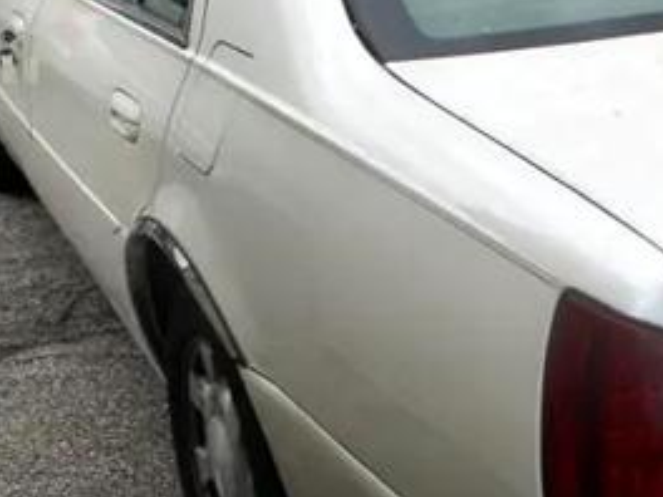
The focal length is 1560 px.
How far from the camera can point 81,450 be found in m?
3.94

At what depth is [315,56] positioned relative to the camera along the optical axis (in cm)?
251

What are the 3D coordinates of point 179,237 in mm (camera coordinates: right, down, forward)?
(-274, -20, 2865)

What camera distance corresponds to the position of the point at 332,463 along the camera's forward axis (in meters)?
2.33

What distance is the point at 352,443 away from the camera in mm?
2252

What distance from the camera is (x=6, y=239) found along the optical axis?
566 cm

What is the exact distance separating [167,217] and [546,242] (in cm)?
123

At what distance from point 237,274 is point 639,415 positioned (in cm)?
100

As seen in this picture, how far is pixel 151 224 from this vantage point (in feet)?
9.91

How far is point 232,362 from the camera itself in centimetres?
267

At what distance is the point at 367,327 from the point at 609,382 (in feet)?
1.59

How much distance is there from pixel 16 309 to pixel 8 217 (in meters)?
1.04

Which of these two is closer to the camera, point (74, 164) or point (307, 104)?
point (307, 104)

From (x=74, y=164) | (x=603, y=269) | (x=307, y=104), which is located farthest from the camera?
(x=74, y=164)

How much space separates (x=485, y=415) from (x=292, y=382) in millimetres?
562

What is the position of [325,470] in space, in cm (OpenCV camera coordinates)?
(-1, 34, 237)

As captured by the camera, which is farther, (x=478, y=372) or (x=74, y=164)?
(x=74, y=164)

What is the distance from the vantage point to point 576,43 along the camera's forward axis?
8.05 feet

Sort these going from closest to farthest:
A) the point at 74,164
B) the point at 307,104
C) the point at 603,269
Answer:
the point at 603,269, the point at 307,104, the point at 74,164

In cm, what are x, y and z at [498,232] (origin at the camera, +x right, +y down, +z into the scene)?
(21, -2, 193)

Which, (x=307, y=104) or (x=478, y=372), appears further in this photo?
(x=307, y=104)

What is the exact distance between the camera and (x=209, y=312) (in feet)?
8.94

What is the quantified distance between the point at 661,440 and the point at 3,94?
354 cm
